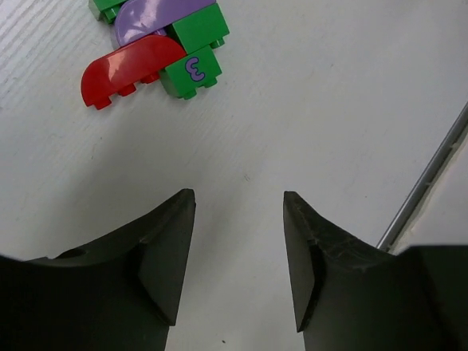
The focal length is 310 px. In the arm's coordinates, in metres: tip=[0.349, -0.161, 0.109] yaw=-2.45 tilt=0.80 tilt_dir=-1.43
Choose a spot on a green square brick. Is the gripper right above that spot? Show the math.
Green square brick: at (195, 71)
Going straight down, the gripper lands at: (181, 159)
Error right in the picture ≈ 0.003 m
Error up in the picture ≈ 0.061 m
Picture right, in the arm's axes = (cos(yaw), sin(yaw)) = (cos(-2.45), sin(-2.45)) = (-0.770, -0.638)
Picture up, in the arm's axes = (-sin(yaw), cos(yaw)) = (0.638, -0.770)
Move = error right * picture right + error up * picture up = 0.003 * (-0.770, -0.638) + 0.061 * (0.638, -0.770) = (0.037, -0.049) m
New position = tip + move = (0.349, -0.161) + (0.037, -0.049) = (0.386, -0.210) m
Distance to move = sqrt(0.037^2 + (-0.049)^2) = 0.061 m
Lined up (within 0.02 m)? 0.061 >= 0.02, so no
